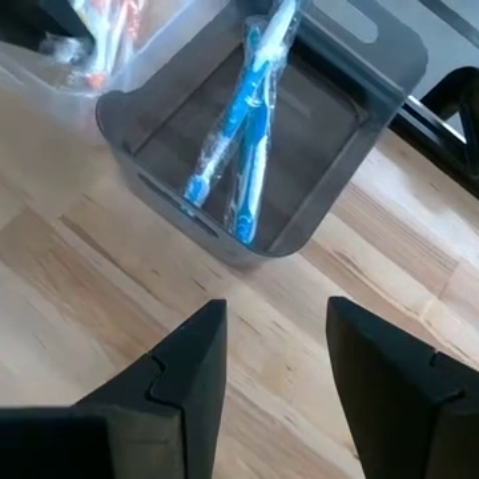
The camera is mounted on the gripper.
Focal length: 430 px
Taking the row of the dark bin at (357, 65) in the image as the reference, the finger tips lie below it.
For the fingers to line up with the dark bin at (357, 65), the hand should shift 7.8cm to the right.
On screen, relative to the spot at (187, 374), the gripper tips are higher.
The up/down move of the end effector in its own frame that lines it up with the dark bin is 6.5cm up.
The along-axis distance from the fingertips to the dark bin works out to 26.4cm.
